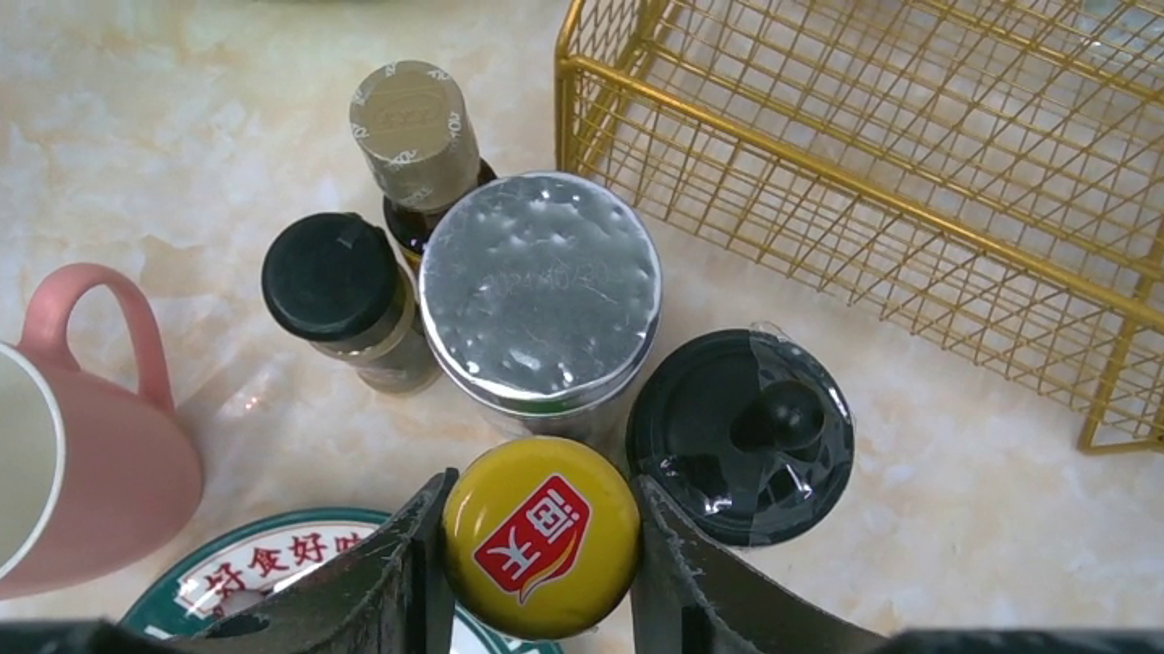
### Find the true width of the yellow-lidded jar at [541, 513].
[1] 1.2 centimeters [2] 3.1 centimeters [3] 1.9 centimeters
2

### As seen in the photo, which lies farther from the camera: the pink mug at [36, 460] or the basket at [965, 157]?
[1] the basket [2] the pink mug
1

